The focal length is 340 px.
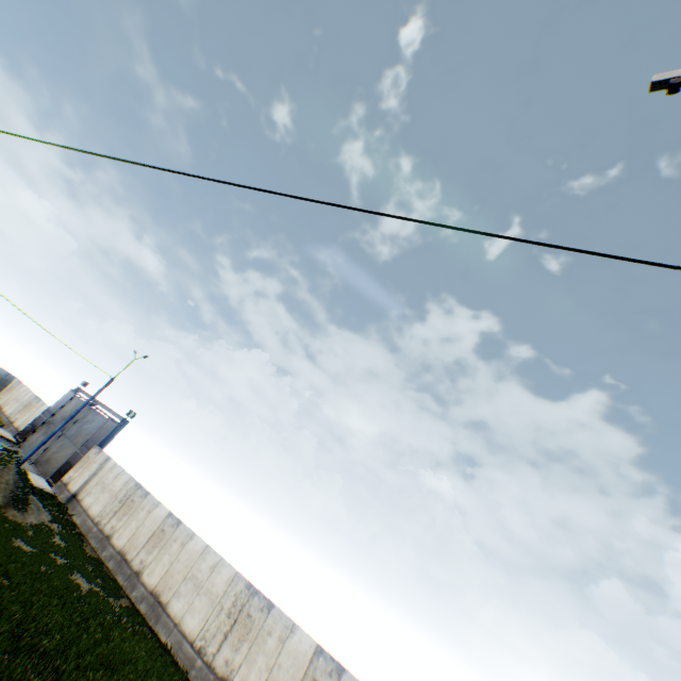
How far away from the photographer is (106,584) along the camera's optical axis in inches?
635

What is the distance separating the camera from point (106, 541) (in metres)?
19.2

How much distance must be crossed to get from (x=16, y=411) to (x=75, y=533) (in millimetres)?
22288

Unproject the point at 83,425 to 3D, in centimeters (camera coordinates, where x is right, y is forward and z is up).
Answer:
(-2136, 2830, -703)

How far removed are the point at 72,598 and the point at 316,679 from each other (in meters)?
9.56

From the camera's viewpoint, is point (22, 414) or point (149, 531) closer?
point (149, 531)

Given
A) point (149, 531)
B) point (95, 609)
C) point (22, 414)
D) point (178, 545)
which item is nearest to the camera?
point (95, 609)

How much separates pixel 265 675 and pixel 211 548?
5.94 metres

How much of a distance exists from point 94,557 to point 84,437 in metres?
12.0

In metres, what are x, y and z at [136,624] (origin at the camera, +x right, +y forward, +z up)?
(-8.57, 14.32, -11.93)

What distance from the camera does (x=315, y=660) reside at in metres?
12.5

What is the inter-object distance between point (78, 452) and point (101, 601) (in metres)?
16.0

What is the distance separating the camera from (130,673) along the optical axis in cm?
1091

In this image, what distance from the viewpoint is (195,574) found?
16281mm

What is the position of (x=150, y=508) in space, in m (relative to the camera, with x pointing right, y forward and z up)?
(-11.09, 19.88, -9.78)

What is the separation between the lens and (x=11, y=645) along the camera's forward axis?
9.33m

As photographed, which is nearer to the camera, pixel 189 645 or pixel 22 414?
pixel 189 645

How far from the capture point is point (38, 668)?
8.77 meters

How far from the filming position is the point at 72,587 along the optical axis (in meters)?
14.0

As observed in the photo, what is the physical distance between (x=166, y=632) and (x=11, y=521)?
884 centimetres

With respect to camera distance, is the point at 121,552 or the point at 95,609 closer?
the point at 95,609

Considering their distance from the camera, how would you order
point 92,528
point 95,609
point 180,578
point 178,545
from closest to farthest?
point 95,609
point 180,578
point 178,545
point 92,528

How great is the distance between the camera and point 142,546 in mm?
18297
